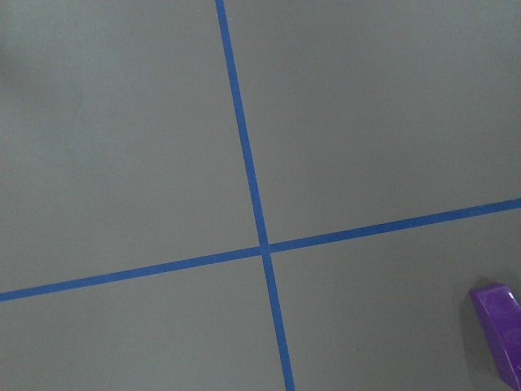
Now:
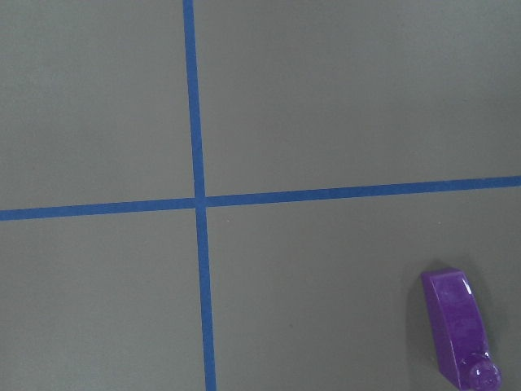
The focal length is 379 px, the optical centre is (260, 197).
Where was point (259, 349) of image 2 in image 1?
[332, 373]
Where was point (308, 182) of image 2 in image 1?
[356, 222]
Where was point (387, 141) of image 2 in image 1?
[421, 177]
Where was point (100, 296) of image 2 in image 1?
[191, 338]
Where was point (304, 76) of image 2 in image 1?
[339, 132]
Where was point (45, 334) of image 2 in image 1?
[149, 376]
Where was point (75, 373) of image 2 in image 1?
out of view
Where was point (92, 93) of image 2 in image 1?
[166, 169]
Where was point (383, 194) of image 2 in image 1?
[423, 224]
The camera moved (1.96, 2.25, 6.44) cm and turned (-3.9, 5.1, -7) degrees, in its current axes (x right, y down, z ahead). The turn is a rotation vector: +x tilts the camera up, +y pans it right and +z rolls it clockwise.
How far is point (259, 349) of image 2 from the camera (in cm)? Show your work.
Match in image 1: (332, 373)
Lens distortion: small
With the camera's turn undone = (332, 373) rotated by (3.9, -5.1, 7) degrees = (277, 346)
Disparity in x = 277 - 259 = 18 px
Pixels from centre = 277 - 260 = 17 px
Depth = (focal length * move right - pixels from centre * move ahead) / disparity = (379 * 1.96 - 17 * 6.44) / 18 = (742.84 - 109.48) / 18 = 633.36 / 18 = 35.2 cm
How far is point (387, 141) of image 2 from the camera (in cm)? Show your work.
Match in image 1: (421, 177)
Lens distortion: small
With the camera's turn undone = (421, 177) rotated by (3.9, -5.1, 7) degrees = (386, 169)
Disparity in y = 169 - 141 = 28 px
Pixels from centre = 169 - 197 = -28 px
Depth = (focal length * move down - pixels from centre * move ahead) / disparity = (379 * 2.25 - (-28) * 6.44) / 28 = (852.75 - (-180.32)) / 28 = 1033.07 / 28 = 36.9 cm
